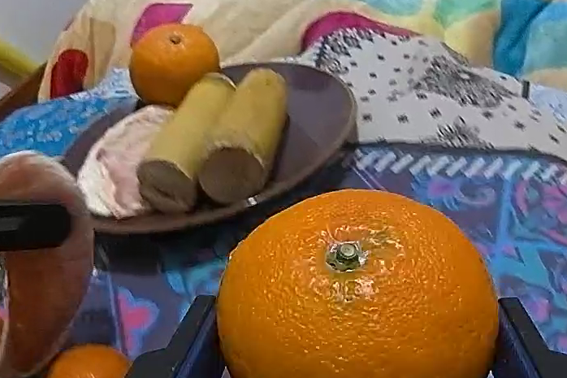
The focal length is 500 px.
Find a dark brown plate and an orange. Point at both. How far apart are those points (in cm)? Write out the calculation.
Dark brown plate: at (320, 106), depth ≈ 30.8 cm
Orange: at (357, 304), depth ≈ 9.1 cm
Gap across the image ≈ 7.4 cm
Depth gap = 30.8 - 9.1 = 21.7 cm
Total distance = √(gap across the image² + depth gap²) = √(7.4² + 21.7²) = 22.9 cm
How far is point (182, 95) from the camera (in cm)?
32.7
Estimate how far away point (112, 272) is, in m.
0.231
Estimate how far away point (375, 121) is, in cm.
30.8
